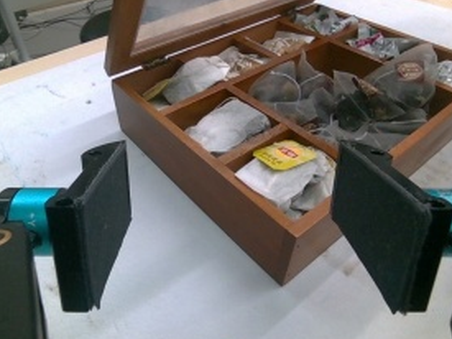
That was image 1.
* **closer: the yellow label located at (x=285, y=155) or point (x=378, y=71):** the yellow label located at (x=285, y=155)
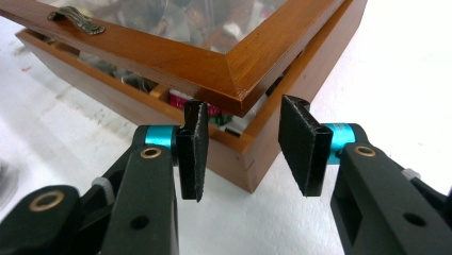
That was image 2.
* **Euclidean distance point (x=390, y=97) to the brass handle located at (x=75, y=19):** 0.225 m
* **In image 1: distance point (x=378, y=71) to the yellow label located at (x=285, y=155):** 0.132 m
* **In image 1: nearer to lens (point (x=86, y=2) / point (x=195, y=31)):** point (x=195, y=31)
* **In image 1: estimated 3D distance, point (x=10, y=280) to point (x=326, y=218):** 0.164 m
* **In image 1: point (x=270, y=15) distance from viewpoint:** 0.369 m
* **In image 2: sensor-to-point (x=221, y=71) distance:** 0.097 m
